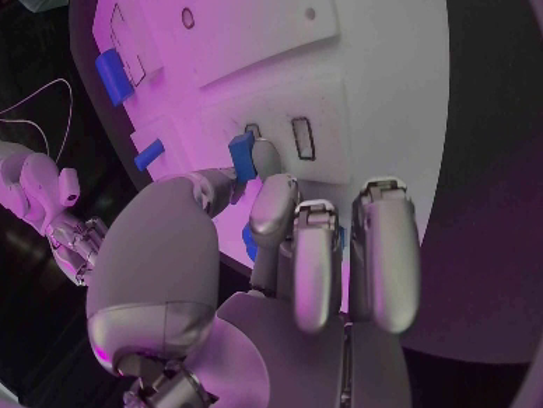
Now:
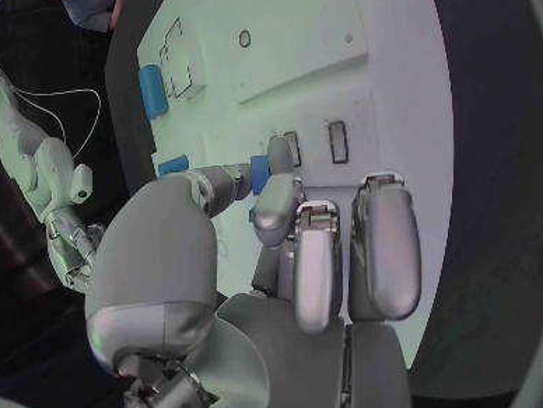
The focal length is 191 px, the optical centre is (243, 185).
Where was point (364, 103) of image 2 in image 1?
[335, 97]
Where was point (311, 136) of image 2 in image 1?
[275, 129]
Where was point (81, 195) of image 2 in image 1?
[71, 198]
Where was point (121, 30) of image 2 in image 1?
[74, 8]
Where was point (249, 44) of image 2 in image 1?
[194, 24]
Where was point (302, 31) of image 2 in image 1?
[252, 5]
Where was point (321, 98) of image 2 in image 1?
[282, 88]
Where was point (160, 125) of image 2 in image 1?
[131, 105]
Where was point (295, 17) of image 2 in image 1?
out of view
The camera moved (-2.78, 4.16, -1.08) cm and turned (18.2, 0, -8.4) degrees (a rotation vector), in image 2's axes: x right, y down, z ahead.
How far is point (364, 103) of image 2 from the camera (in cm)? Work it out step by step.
Match in image 1: (335, 97)
Lens distortion: too large to triangulate
Depth ≈ 10.2 cm
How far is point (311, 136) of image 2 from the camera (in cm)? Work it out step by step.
Match in image 1: (275, 129)
Lens distortion: too large to triangulate
Depth ≈ 13.2 cm
